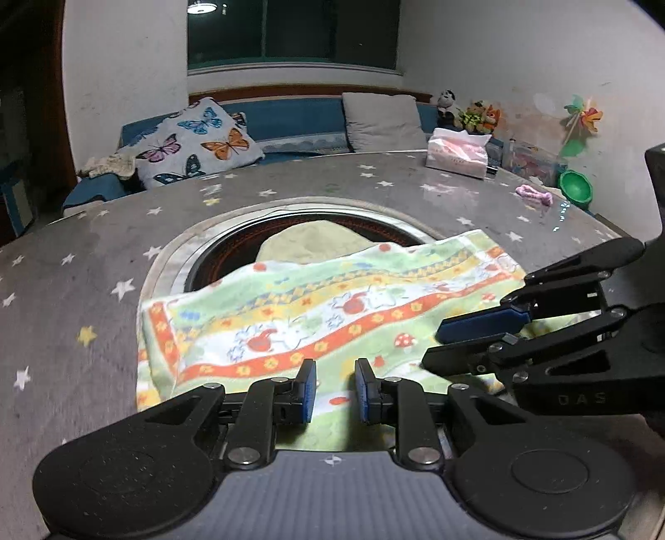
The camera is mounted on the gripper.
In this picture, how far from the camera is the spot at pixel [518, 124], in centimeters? It's roughly 171.8cm from the lens.
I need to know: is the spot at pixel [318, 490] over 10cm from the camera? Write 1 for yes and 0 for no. 0
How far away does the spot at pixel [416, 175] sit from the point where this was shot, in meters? Its depth is about 0.504m.
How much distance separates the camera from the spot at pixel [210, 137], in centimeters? Roughly 127.7cm.
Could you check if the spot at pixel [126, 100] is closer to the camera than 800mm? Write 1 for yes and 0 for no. 0
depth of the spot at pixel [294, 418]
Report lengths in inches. Approximately 4.0in.
